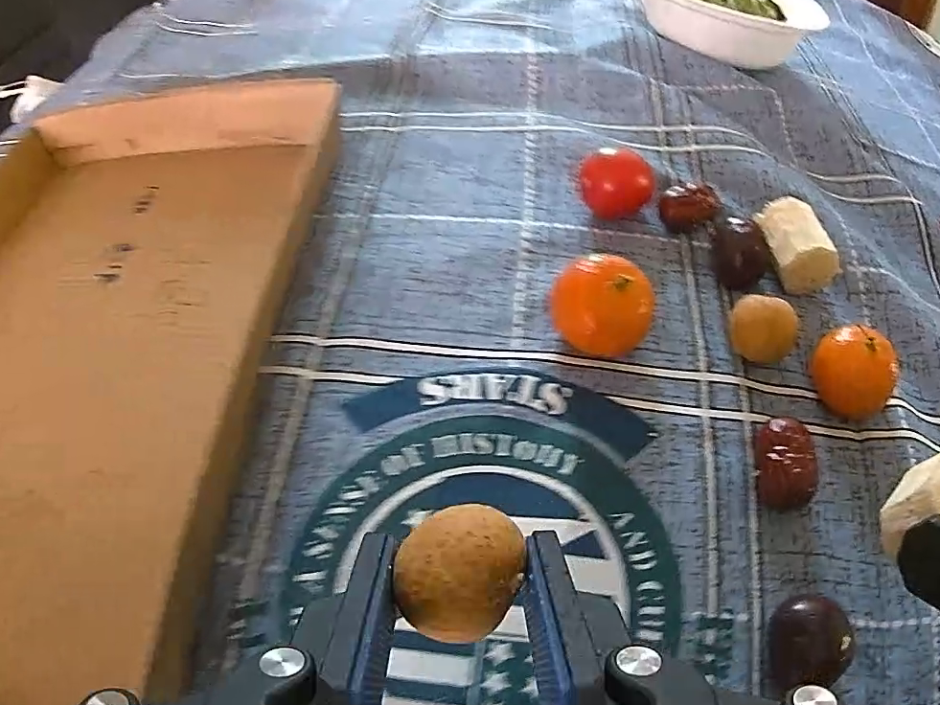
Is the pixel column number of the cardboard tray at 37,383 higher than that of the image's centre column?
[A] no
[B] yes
[A]
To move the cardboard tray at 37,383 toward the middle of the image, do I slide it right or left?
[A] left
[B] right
[B]
